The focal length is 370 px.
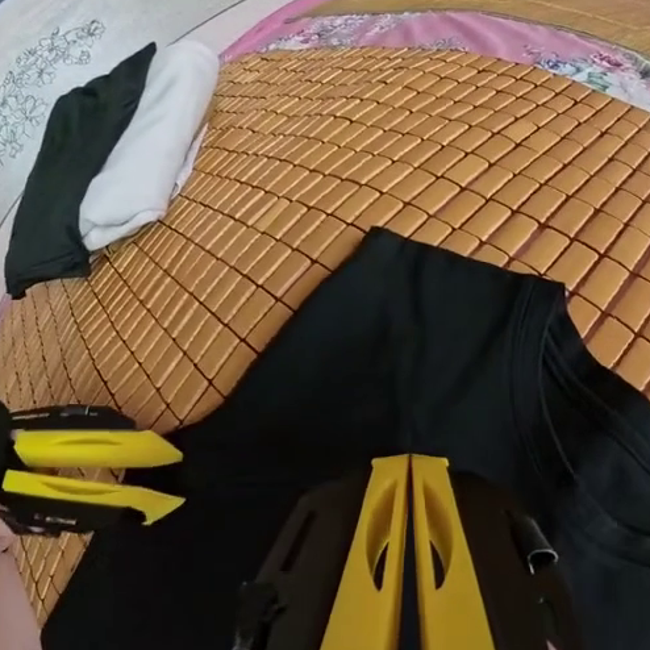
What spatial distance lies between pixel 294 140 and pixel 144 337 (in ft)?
0.854

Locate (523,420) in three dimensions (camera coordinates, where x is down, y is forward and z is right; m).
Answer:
(0.047, 0.176, 0.107)

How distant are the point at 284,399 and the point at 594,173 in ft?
1.003

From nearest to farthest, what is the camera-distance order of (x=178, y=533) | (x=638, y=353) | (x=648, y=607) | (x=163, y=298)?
(x=648, y=607), (x=638, y=353), (x=178, y=533), (x=163, y=298)

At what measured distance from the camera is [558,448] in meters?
0.158

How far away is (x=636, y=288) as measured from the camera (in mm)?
189

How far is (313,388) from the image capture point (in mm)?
240

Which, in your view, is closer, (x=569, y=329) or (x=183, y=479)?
(x=569, y=329)

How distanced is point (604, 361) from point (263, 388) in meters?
0.221

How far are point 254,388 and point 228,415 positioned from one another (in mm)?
28

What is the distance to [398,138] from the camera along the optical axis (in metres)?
0.350

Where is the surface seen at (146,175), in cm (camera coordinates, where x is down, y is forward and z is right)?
(-18.9, 42.6, -21.4)

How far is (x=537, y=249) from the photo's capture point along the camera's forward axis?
0.231m

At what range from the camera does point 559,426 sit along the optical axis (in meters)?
0.164

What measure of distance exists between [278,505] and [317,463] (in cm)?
3.9

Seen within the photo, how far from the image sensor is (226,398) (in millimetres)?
269

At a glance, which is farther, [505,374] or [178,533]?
[178,533]

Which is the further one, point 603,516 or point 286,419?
point 286,419

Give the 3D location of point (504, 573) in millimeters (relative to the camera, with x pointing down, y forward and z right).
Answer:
(49, 56, 36)

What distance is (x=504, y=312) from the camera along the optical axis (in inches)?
8.32

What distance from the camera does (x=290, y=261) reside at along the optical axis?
0.309 meters

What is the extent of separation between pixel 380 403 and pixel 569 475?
0.383 feet

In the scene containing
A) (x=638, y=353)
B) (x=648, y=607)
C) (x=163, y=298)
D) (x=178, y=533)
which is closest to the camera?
(x=648, y=607)
